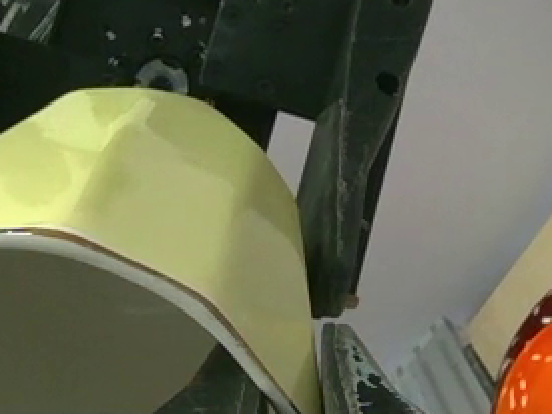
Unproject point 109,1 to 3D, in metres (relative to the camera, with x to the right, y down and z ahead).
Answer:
(-0.052, -0.064, 0.268)

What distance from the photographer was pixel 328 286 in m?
0.189

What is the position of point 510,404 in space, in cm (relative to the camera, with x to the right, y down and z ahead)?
(19.7, 16.3, 73.9)

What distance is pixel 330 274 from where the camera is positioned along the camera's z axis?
0.625 ft

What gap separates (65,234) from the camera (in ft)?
0.343

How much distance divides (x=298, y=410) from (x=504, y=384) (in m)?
0.688

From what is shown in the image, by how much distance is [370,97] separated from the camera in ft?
0.760

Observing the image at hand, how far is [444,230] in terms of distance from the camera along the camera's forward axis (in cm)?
88.9

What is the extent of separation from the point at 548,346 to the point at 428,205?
0.652ft

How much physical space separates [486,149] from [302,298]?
0.755 metres

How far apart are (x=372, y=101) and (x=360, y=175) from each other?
0.032m

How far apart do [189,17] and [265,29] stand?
2.8cm

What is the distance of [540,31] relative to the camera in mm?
813

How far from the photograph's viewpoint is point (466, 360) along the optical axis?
0.871 metres

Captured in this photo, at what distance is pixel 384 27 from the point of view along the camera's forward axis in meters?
0.248

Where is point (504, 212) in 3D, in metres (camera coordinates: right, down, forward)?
(0.234, 0.004, 0.885)

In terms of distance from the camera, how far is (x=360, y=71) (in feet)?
0.782
